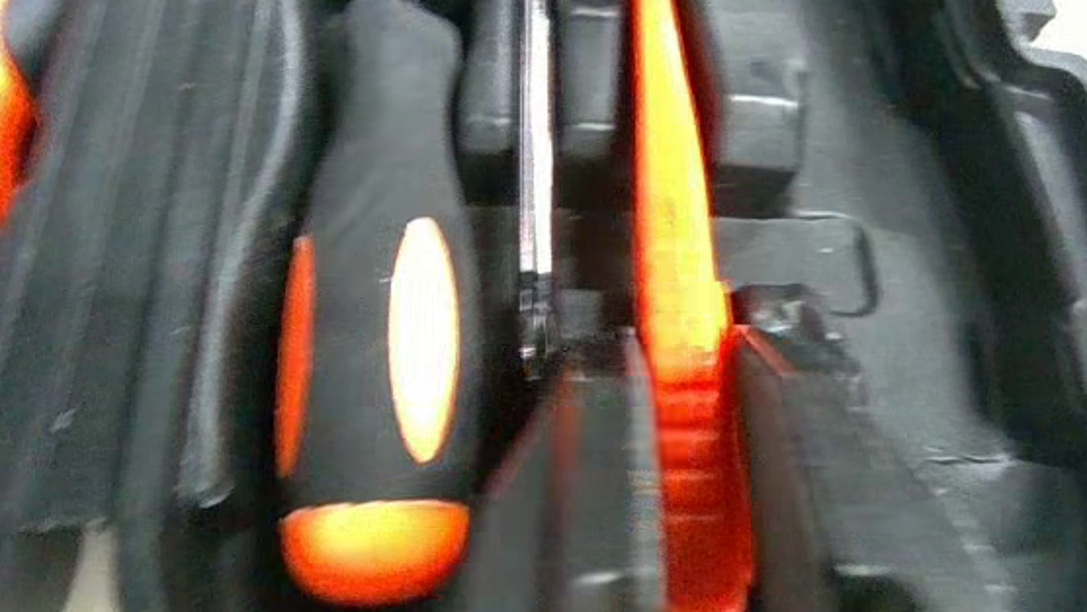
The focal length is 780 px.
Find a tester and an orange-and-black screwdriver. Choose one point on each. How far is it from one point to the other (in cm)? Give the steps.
Tester: at (665, 176), depth ≈ 11.2 cm
Orange-and-black screwdriver: at (382, 374), depth ≈ 8.8 cm
Offset across the image ≈ 4.3 cm
Depth offset = 11.2 - 8.8 = 2.4 cm
Distance = √(offset across the image² + depth offset²) = √(4.3² + 2.4²) = 4.9 cm
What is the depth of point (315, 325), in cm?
9.0
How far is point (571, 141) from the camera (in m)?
0.120
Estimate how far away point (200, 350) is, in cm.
8.9
